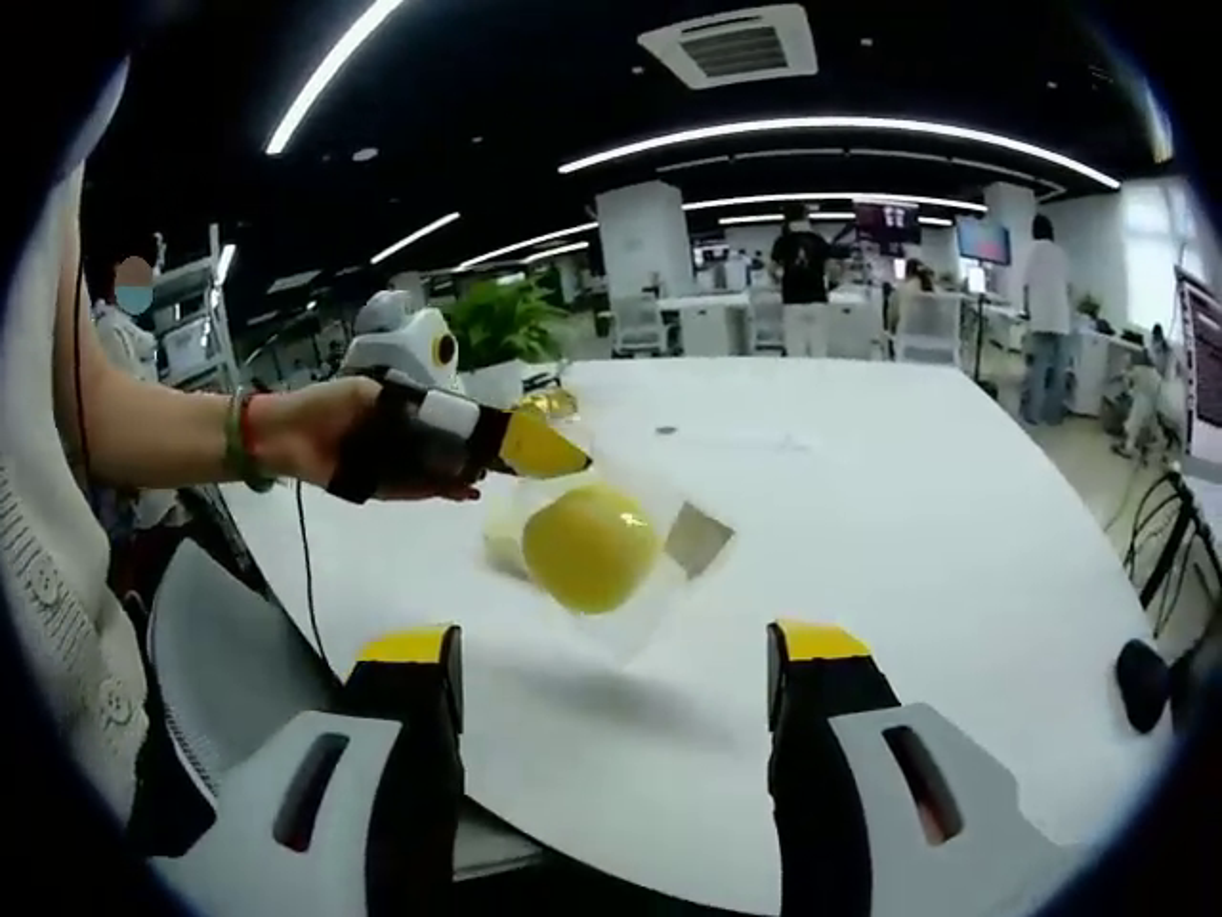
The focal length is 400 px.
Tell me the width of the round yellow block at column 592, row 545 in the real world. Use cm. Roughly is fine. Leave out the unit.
7
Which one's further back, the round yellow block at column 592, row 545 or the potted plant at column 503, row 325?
potted plant
